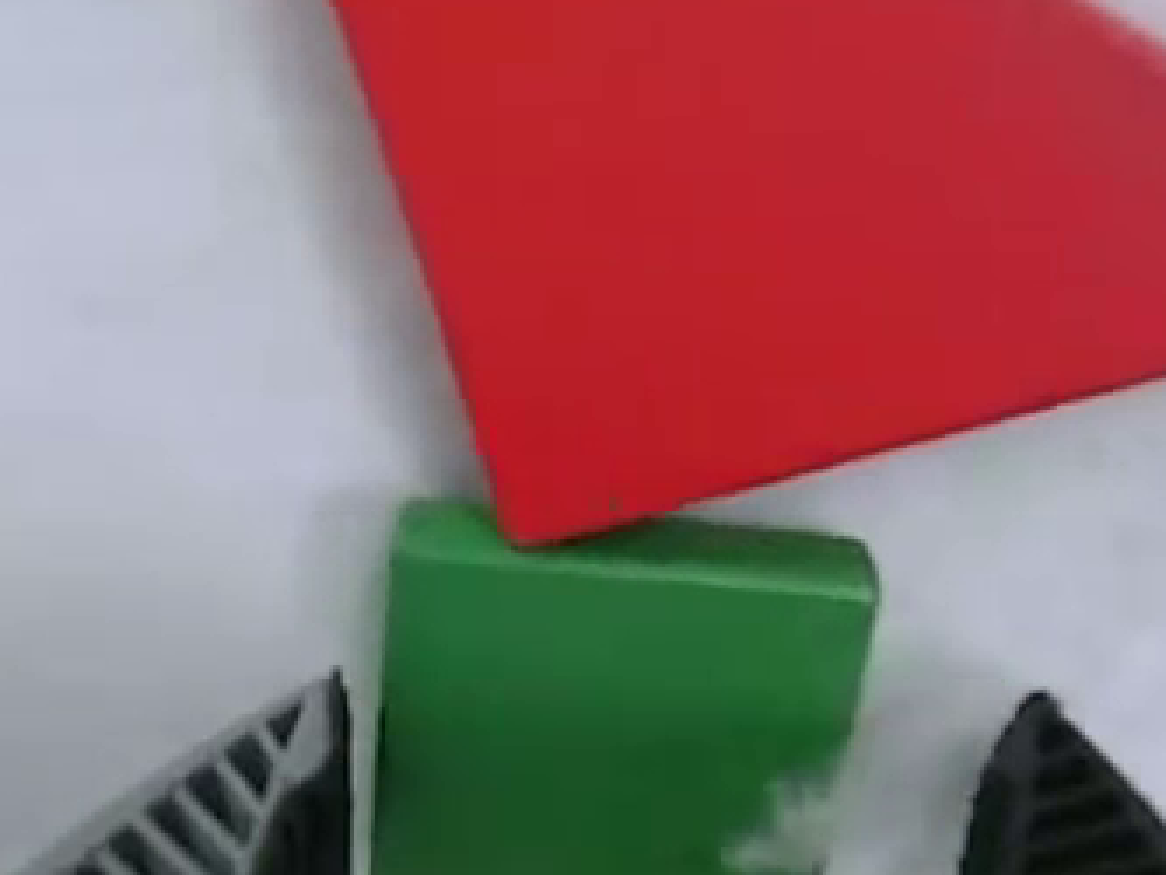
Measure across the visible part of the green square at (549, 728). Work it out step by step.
Real size ≈ 3.5 cm
Endpoints: (380, 711), (847, 758)
Size in pixels = √((847 - 380)² + (758 - 711)²) = 469 px
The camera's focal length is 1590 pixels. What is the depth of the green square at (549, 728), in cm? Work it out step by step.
Depth = focal length × real size / size in pixels = 1590 × 3.5 / 469 = 11.9 cm
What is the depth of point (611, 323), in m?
0.10
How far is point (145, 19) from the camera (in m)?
0.10
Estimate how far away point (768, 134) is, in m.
0.10
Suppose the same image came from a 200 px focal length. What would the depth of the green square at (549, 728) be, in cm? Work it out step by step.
Depth = focal length × real size / size in pixels = 200 × 3.5 / 469 = 1.5 cm
